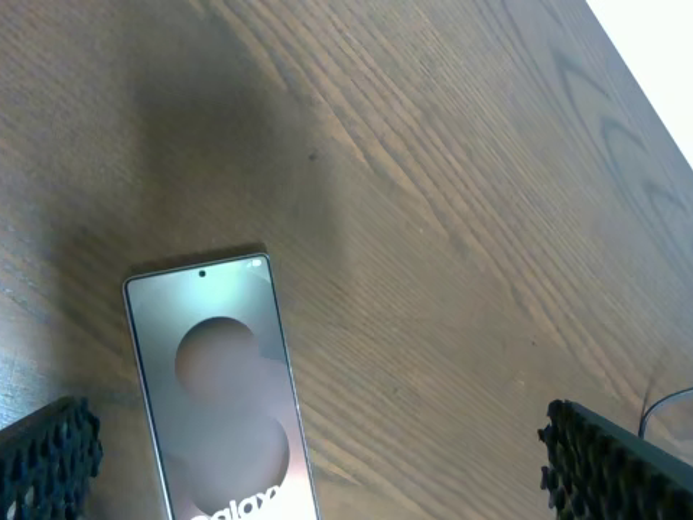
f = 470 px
Which sits in front relative to the camera, the point at column 464, row 451 or the point at column 262, row 426?
Answer: The point at column 262, row 426, I think.
Which sits in front relative to the camera, the point at column 332, row 107 or the point at column 153, row 363?
Answer: The point at column 153, row 363, I think.
Which sits in front relative to the camera, the point at column 81, row 49 or the point at column 469, row 71?
Answer: The point at column 81, row 49, I think.
What depth does the camera see the point at column 575, row 318 at?
Answer: Roughly 444 mm.
